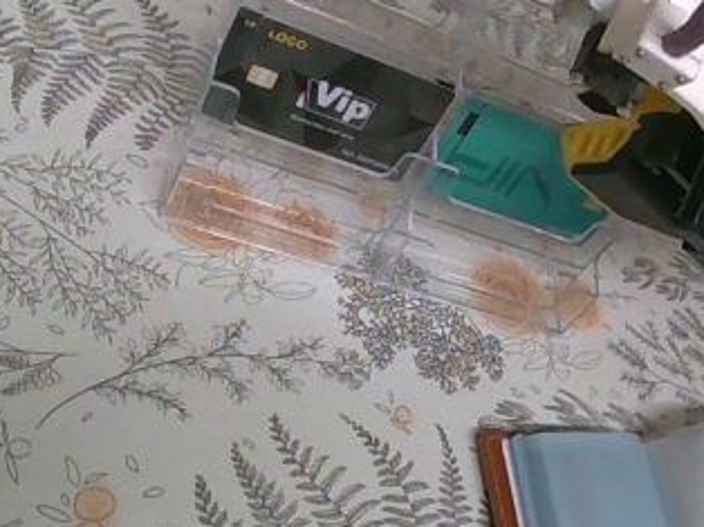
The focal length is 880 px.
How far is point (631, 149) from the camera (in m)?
0.309
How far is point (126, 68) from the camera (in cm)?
38.6
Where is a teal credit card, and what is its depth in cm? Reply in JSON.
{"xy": [505, 155], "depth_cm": 37.2}
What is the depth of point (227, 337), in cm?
33.8
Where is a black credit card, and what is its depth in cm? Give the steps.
Pixel: (310, 90)
Edge pixels: (218, 56), (427, 137)
Span in pixels = sqrt((427 - 218)^2 + (137 - 56)^2) = 224 px
Physical span: about 9.1 cm
Depth = focal length * physical span / span in pixels = 880 * 9.1 / 224 = 35.8 cm
